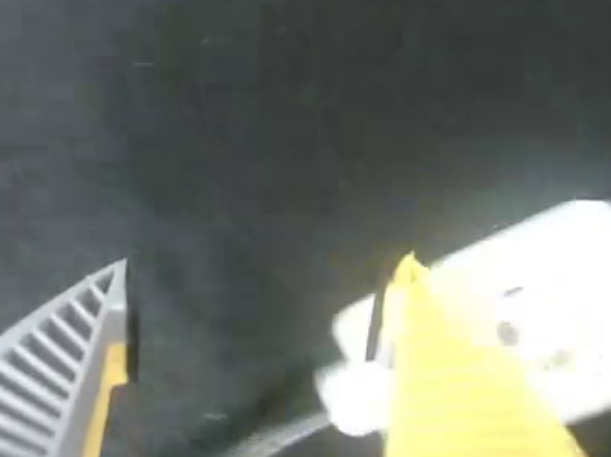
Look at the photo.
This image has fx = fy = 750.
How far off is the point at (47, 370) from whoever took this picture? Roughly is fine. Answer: 97mm
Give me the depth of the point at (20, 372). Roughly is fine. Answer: 95mm
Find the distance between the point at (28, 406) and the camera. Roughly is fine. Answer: 91mm
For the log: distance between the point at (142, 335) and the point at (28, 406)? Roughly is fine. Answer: 53mm
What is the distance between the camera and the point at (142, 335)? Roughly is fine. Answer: 144mm
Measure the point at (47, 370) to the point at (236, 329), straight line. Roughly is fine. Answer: 53mm
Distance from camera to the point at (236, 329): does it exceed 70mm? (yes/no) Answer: yes
